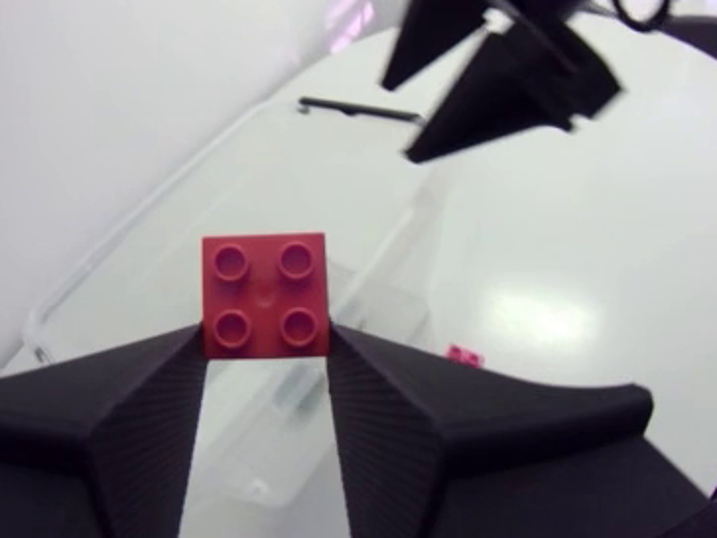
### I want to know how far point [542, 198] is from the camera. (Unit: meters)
Approximately 0.474 meters.

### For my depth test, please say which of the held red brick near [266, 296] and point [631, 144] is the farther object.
I think point [631, 144].

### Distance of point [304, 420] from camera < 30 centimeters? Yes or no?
No

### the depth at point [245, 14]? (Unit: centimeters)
Somewhere near 64.7 centimeters.

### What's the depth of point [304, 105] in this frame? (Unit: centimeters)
I'd say 34.3 centimeters.

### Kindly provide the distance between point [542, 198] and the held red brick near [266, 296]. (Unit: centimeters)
I'd say 44.6 centimeters.

